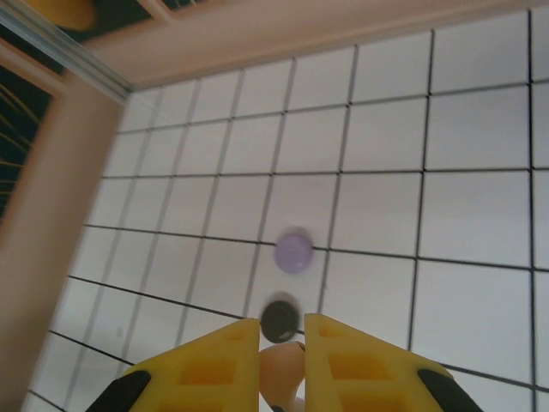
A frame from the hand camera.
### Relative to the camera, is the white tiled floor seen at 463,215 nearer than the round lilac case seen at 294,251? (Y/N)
Y

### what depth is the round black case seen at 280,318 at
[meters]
It's roughly 0.393 meters from the lens.

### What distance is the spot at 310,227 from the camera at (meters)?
Roughly 0.430 meters from the viewpoint.

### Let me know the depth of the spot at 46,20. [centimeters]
I'd say 62.0 centimeters.

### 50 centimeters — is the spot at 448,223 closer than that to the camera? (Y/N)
Y

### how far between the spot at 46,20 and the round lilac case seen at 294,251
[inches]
My estimate is 25.0 inches.

